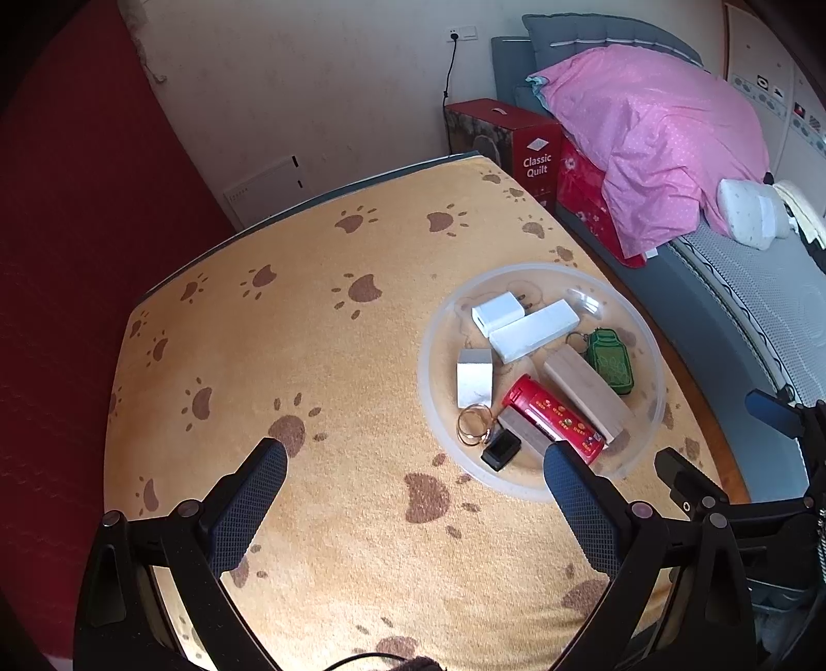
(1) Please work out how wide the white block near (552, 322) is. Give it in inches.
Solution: 1.3 inches or so.
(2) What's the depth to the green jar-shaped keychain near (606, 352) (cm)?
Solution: 25.5 centimetres.
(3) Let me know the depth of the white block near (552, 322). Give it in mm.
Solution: Around 284 millimetres.
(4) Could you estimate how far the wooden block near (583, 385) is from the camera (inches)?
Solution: Around 9.2 inches.
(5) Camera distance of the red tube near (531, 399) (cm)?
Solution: Around 23.6 centimetres.
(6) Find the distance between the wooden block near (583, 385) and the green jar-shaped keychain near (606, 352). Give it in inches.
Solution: The distance is about 2.0 inches.
